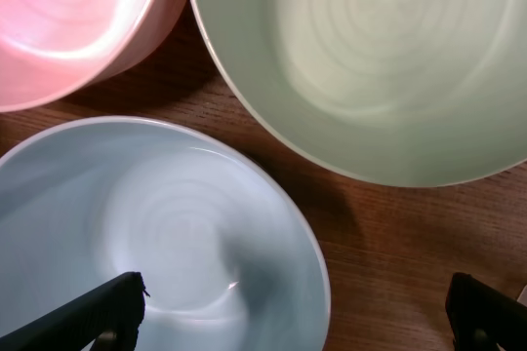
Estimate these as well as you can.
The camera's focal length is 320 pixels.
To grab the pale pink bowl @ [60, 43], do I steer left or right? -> left
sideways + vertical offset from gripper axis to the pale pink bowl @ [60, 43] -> Left: 94 mm and up: 65 mm
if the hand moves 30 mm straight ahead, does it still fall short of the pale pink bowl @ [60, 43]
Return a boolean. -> True
